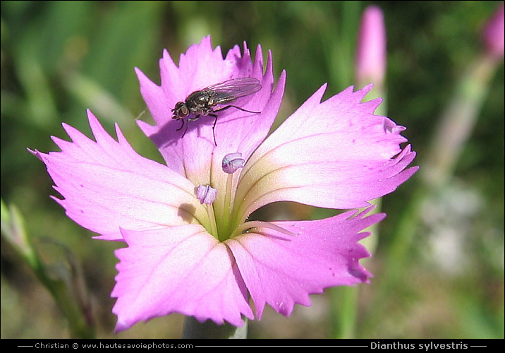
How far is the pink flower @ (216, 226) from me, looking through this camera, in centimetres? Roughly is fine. I'd estimate 6cm.
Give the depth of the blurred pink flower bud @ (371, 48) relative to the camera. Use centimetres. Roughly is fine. 8cm.
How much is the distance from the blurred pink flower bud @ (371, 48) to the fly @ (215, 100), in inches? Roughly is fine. That's roughly 1in.
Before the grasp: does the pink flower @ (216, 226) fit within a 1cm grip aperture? no
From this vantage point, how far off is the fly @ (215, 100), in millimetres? About 57mm from the camera.
